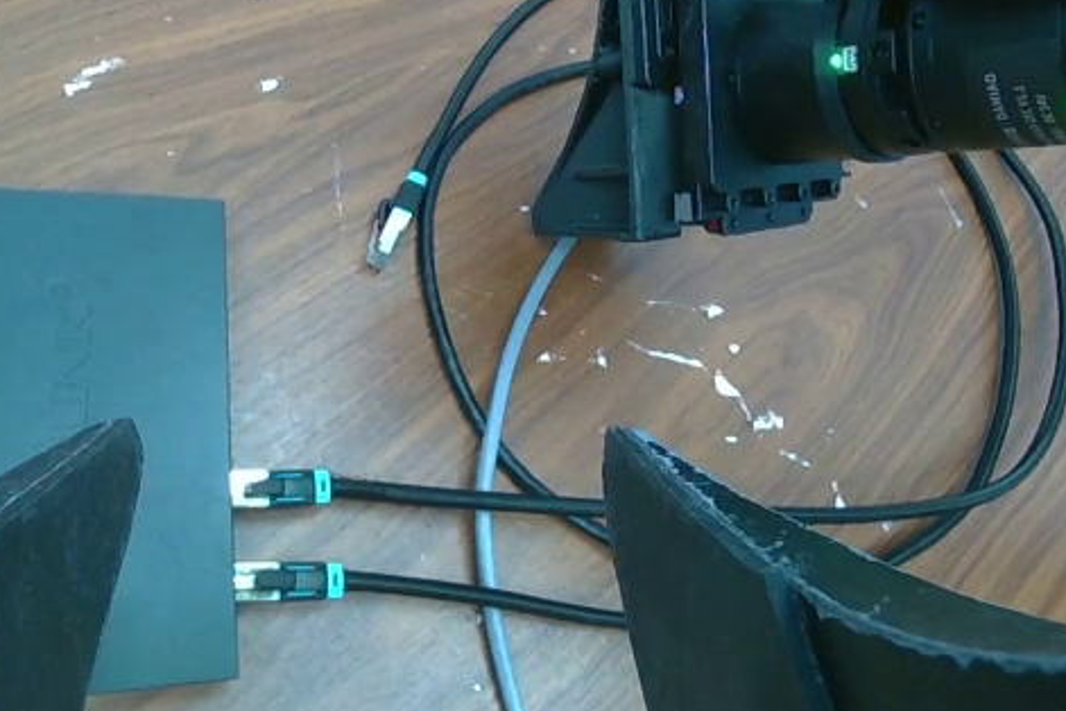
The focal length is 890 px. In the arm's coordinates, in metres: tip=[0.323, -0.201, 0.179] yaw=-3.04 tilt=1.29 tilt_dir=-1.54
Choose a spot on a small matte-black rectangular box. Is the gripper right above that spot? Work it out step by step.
Small matte-black rectangular box: pixel (57, 313)
Spot straight below the gripper: (259, 567)
Error right in the picture ≈ -0.071 m
Error up in the picture ≈ 0.074 m
Picture right, in the arm's axes = (cos(yaw), sin(yaw)) = (cos(-3.04), sin(-3.04)) = (-0.995, -0.101)
Picture up, in the arm's axes = (-sin(yaw), cos(yaw)) = (0.101, -0.995)
Move = error right × picture right + error up × picture up = -0.071 × (-0.995, -0.101) + 0.074 × (0.101, -0.995) = (0.078, -0.066) m
Goal = tip + move = (0.323, -0.201) + (0.078, -0.066) = (0.401, -0.267) m
Distance to move = √(0.078² + (-0.066)²) = 0.102 m
Lined up (within 0.02 m)? 0.102 ≥ 0.02, so no
